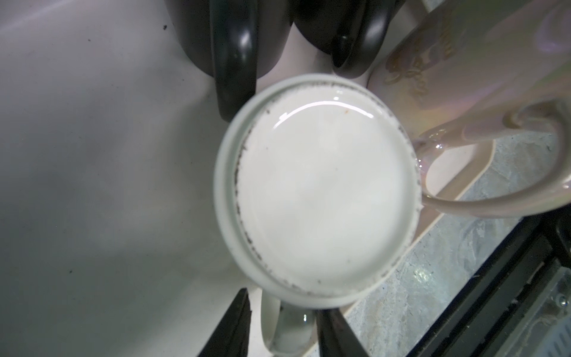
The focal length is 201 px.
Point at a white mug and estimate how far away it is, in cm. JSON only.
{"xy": [312, 191], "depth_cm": 7.0}
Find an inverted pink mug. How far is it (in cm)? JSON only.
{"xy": [463, 76], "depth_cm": 10.2}
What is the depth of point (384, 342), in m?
0.16
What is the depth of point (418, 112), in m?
0.13
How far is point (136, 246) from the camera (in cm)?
12.8
